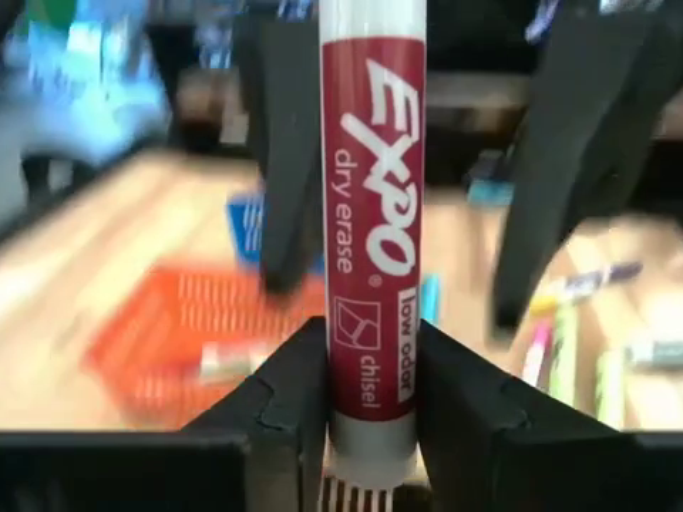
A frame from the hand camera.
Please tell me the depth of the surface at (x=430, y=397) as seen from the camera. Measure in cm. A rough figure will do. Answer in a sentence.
In camera coordinates, the surface at (x=430, y=397) has a depth of 8 cm.
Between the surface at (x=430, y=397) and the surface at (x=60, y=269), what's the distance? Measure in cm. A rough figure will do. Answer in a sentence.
The Euclidean distance from the surface at (x=430, y=397) to the surface at (x=60, y=269) measures 45 cm.
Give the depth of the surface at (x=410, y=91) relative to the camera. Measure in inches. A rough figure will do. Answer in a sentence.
Along the camera's viewing axis, the surface at (x=410, y=91) is 3 in out.
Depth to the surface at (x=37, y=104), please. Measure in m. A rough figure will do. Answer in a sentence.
Looking through the camera, the surface at (x=37, y=104) is about 3.47 m away.
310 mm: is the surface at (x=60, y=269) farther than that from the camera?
yes
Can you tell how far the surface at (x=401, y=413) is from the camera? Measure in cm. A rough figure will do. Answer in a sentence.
The camera sees the surface at (x=401, y=413) at a depth of 8 cm.
